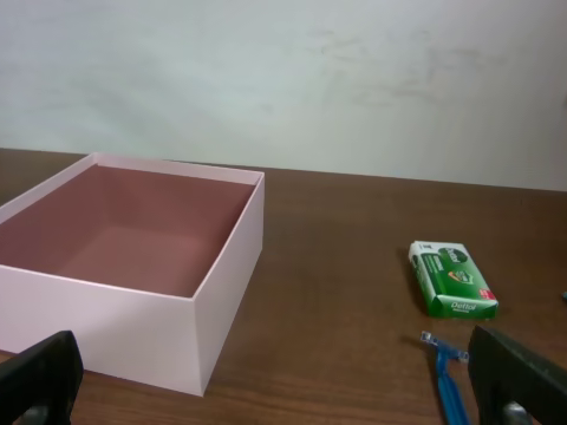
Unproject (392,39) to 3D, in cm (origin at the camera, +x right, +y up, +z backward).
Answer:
(14.8, 23.6, -52.6)

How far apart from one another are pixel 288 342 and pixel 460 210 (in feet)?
1.129

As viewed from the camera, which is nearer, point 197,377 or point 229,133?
point 197,377

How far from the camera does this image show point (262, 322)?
0.335 meters

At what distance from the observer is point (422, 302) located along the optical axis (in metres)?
0.369

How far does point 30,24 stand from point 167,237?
1.373 ft

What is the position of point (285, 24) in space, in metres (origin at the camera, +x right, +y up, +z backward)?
(0.002, 0.261, -0.527)

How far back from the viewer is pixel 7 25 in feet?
1.835

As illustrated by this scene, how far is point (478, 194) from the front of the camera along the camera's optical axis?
588 mm

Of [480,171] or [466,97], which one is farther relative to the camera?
[480,171]

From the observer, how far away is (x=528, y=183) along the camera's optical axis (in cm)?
61.2

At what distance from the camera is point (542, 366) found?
71 mm

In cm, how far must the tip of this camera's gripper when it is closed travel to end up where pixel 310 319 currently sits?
25.5

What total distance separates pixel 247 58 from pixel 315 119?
0.446 feet

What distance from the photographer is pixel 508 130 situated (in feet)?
1.881

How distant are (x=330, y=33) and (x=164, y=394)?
0.481m

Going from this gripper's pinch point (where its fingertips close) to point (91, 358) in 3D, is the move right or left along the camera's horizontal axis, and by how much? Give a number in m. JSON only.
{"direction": "left", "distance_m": 0.136}

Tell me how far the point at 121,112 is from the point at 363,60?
1.274 ft

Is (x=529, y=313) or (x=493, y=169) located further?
(x=493, y=169)

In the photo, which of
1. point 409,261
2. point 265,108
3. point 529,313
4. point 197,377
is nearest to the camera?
point 197,377

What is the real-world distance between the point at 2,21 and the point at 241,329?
60.0 centimetres

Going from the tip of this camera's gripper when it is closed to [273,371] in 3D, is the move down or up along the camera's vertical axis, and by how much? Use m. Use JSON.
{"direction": "down", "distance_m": 0.086}

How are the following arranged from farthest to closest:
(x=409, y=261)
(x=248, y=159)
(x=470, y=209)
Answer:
(x=248, y=159)
(x=470, y=209)
(x=409, y=261)

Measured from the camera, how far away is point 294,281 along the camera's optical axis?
1.266 ft

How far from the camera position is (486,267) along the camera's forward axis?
0.425 metres

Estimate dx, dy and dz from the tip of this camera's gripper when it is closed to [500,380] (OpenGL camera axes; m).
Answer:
(0.048, 0.001, 0.017)

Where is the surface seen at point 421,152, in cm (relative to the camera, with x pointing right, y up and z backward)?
(21.2, 9.2, -60.3)
